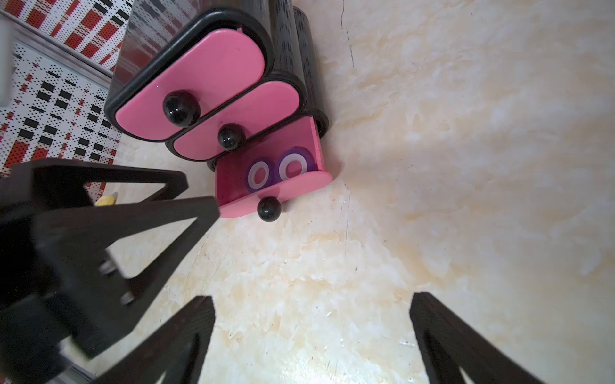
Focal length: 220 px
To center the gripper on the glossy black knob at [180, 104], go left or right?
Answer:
left
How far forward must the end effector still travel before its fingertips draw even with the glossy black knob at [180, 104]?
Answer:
14.3 cm
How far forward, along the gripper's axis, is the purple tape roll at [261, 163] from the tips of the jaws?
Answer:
23.8 cm
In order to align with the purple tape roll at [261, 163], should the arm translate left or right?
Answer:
left
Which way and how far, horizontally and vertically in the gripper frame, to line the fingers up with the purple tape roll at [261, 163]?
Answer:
left: 7.3 cm and down: 2.3 cm
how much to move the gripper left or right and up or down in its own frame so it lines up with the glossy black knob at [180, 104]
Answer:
left: 11.9 cm and up: 6.4 cm
